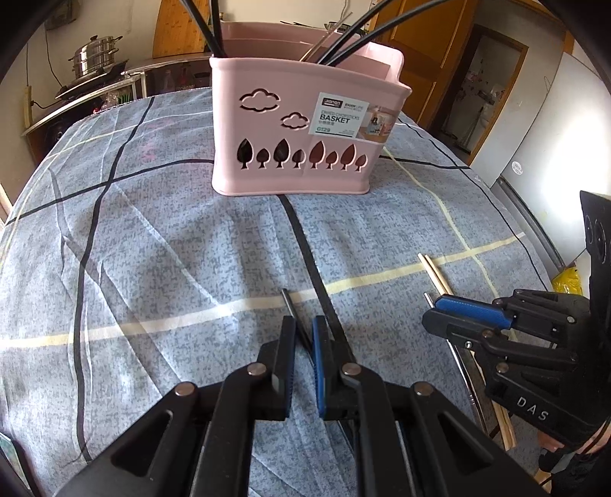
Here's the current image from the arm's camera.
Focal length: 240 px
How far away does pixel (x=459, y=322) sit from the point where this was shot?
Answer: 0.115 meters
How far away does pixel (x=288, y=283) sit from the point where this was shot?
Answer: 0.141 meters
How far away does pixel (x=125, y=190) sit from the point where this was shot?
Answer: 0.159 meters
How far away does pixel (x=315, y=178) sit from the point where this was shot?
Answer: 0.190 meters
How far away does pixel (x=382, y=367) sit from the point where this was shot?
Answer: 0.121 meters
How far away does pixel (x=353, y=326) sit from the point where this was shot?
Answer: 0.133 meters
